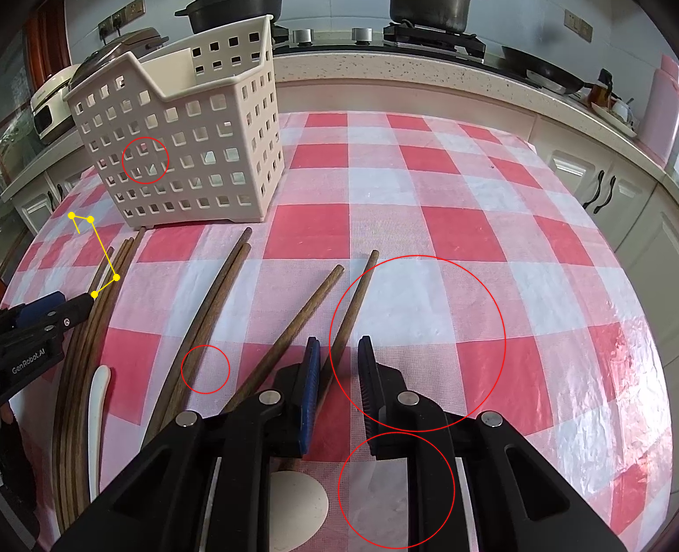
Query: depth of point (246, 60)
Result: ~15.0 cm.
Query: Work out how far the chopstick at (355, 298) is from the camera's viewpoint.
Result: ~15.1 cm.
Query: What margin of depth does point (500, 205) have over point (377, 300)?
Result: ~5.8 cm.
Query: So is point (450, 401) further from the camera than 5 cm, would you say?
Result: Yes.
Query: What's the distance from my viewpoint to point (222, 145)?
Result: ~13.9 cm.
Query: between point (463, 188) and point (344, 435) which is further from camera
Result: Point (463, 188).
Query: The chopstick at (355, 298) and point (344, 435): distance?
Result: ~7.4 cm.
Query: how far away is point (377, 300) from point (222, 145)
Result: ~13.1 cm.
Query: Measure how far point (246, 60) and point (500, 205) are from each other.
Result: ~24.7 cm.
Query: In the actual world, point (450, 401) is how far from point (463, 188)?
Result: ~18.8 cm.
